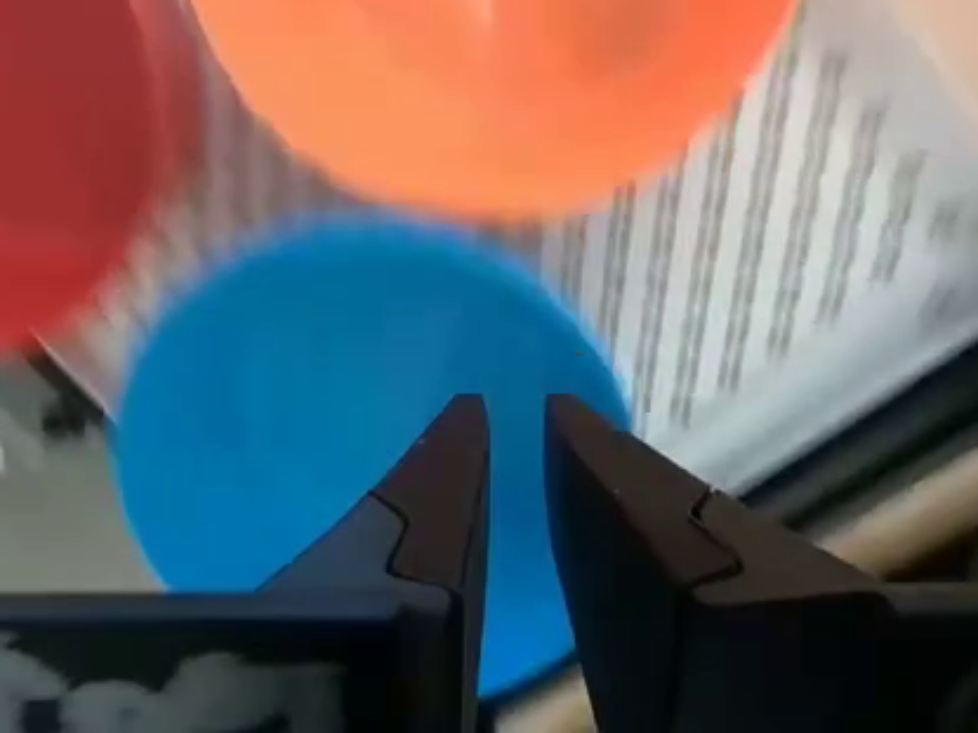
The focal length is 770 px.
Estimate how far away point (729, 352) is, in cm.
20.9
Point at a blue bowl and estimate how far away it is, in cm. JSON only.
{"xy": [375, 317], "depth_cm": 17.6}
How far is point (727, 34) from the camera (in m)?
0.151
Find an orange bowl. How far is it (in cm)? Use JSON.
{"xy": [486, 38], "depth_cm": 18.5}
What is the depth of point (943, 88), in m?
0.181
